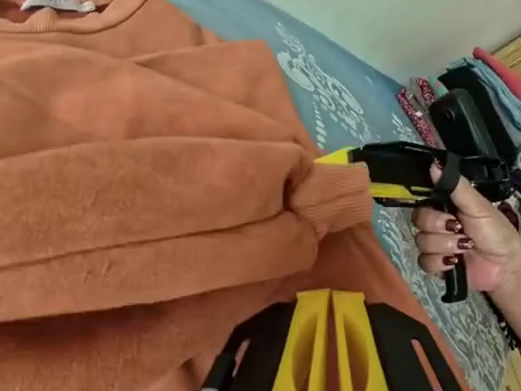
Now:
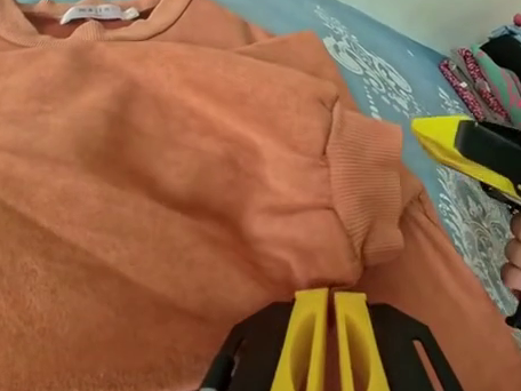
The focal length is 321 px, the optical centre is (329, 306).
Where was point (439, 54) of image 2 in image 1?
[397, 83]
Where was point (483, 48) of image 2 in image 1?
[441, 79]
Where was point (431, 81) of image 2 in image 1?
[386, 108]
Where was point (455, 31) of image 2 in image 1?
[415, 62]
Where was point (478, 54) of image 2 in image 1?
[435, 84]
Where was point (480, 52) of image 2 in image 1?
[437, 82]
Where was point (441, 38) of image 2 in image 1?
[401, 68]
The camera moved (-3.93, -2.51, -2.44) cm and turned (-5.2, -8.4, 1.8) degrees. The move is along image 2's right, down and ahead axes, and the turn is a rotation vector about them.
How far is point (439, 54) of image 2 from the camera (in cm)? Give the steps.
In image 1: (397, 83)
Lens distortion: too large to triangulate
Estimated depth ≈ 141.6 cm
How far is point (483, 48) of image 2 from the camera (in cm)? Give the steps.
In image 1: (441, 79)
Lens distortion: too large to triangulate
Estimated depth ≈ 114.0 cm
